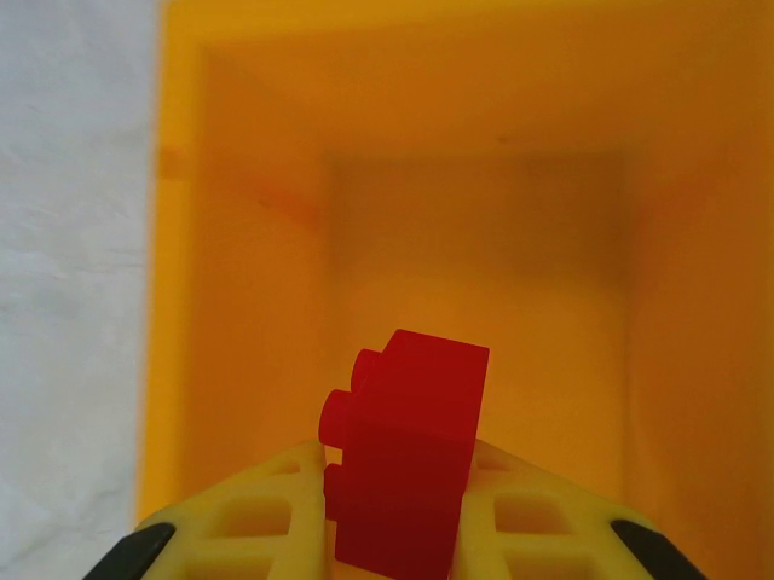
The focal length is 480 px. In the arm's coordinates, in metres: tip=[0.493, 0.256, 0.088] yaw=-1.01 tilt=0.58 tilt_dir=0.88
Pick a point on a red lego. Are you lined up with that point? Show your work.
Red lego: at (404, 428)
Where the gripper would land: (389, 470)
Gap right in the image ≈ 0.008 m
Gap up in the image ≈ 0.013 m
Image right, in the arm's axes = (cos(yaw), sin(yaw)) = (cos(-1.01), sin(-1.01)) = (0.532, -0.847)
Image up, in the arm's axes = (-sin(yaw), cos(yaw)) = (0.847, 0.532)
Move = gap right × image right + gap up × image up = 0.008 × (0.532, -0.847) + 0.013 × (0.847, 0.532) = (0.015, 0.000) m
New position = tip + move = (0.493, 0.256) + (0.015, 0.000) = (0.508, 0.256) m
Distance to move = √(0.015² + 0.000²) = 0.015 m
Lined up (within 0.02 m)? 0.015 < 0.02, so yes
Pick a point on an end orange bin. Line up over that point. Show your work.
End orange bin: at (530, 180)
Where the gripper would land: (389, 470)
Gap right in the image ≈ 0.035 m
Gap up in the image ≈ 0.074 m
Image right, in the arm's axes = (cos(yaw), sin(yaw)) = (cos(-1.01), sin(-1.01)) = (0.532, -0.847)
Image up, in the arm's axes = (-sin(yaw), cos(yaw)) = (0.847, 0.532)
Move = gap right × image right + gap up × image up = 0.035 × (0.532, -0.847) + 0.074 × (0.847, 0.532) = (0.081, 0.010) m
New position = tip + move = (0.493, 0.256) + (0.081, 0.010) = (0.574, 0.266) m
Distance to move = √(0.081² + 0.010²) = 0.082 m
Lined up before the move (within 0.02 m)? 0.082 ≥ 0.02, so no
